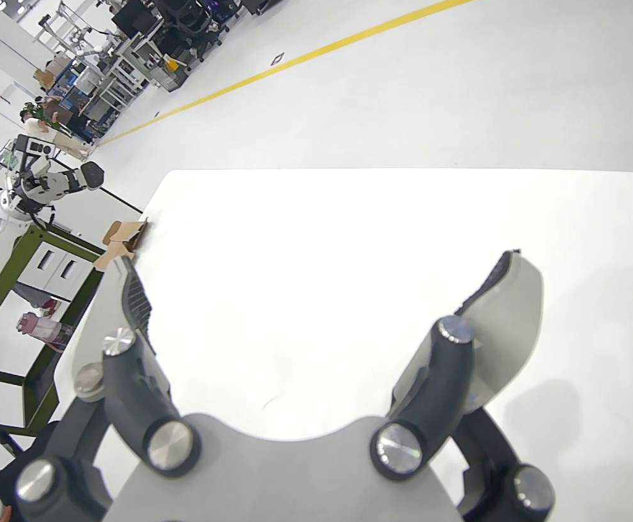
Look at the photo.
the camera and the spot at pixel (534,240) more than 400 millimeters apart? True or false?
False
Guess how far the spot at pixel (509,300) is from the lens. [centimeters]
7.9 centimeters
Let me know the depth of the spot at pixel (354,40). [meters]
1.785 meters
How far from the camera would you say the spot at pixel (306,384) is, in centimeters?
30.8 centimeters
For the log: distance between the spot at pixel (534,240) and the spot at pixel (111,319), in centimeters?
28.2 centimeters
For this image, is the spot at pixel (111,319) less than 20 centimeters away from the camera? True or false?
True
